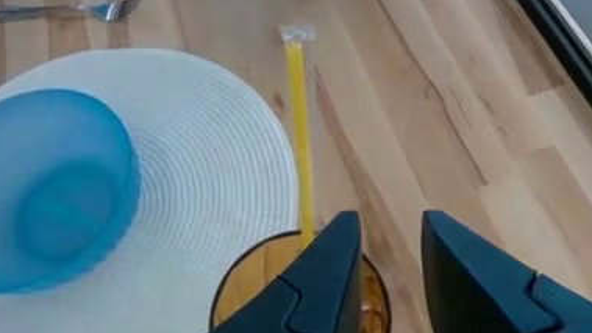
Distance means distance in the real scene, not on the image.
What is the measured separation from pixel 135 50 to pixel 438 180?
33.9cm

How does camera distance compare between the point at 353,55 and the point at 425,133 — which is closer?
the point at 425,133

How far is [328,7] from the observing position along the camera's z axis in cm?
54.4

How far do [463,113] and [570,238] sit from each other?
14.6 cm

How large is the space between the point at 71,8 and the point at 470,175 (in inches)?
18.40

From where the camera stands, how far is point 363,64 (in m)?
0.505

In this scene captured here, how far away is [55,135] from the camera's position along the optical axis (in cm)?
47.5

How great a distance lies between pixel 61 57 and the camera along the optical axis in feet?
1.831

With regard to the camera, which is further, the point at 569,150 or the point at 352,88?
the point at 352,88

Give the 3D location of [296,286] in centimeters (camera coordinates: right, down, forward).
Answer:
(0.0, 1.7, 7.3)

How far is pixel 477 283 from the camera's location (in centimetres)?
7.3

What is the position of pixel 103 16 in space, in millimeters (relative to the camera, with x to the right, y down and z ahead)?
(-208, -165, 577)

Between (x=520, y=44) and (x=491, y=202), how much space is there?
0.180m

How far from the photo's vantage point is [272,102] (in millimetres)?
499

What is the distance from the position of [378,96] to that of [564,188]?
188mm

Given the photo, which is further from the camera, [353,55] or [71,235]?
[353,55]

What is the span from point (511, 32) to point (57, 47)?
478mm

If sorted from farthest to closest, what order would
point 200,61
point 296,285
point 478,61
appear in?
point 200,61 → point 478,61 → point 296,285

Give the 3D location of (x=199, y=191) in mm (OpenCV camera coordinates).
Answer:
(-84, 22, 464)

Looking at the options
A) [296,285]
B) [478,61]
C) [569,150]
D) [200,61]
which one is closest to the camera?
[296,285]

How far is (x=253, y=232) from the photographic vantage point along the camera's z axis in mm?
439

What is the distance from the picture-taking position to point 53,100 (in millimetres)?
455

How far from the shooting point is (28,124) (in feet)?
1.531
